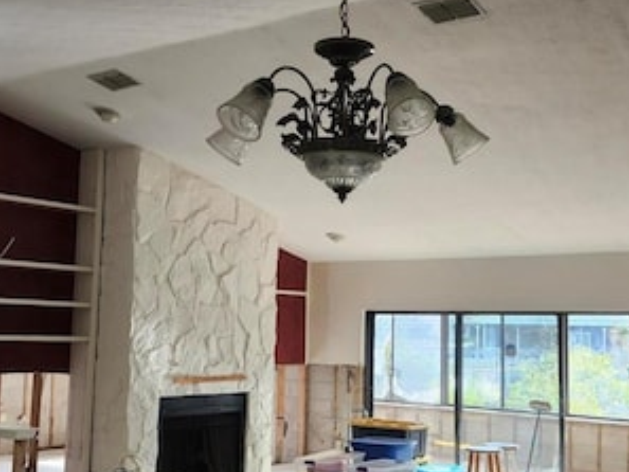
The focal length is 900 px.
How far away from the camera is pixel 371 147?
9.33 ft

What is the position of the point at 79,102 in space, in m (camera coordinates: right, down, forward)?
(-1.86, -1.06, 7.24)

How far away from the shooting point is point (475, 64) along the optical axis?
17.7ft

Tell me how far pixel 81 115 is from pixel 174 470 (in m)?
3.35

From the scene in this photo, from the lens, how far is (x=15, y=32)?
16.1ft

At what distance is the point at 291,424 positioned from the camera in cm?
1125

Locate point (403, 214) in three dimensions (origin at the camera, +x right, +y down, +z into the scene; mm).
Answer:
(865, -203, 8651)

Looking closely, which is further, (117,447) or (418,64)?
(117,447)

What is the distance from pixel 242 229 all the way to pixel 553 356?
11.5 ft

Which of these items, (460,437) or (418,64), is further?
(460,437)

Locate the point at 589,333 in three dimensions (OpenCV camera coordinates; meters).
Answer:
(2.88, 1.02, 9.27)

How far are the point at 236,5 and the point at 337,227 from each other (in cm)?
512

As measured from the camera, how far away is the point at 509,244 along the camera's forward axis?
9096 mm

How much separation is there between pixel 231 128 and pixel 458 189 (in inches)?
190

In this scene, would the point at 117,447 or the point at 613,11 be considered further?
the point at 117,447

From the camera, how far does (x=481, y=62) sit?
5.37m

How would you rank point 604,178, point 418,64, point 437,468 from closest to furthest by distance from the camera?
point 418,64 → point 604,178 → point 437,468

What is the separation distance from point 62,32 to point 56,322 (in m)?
3.73

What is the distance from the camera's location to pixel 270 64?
19.3ft

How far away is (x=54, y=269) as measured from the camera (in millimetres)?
7980

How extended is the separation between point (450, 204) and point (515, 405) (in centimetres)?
272

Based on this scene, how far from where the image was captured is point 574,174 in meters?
6.93

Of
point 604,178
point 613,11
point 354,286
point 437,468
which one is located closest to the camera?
point 613,11
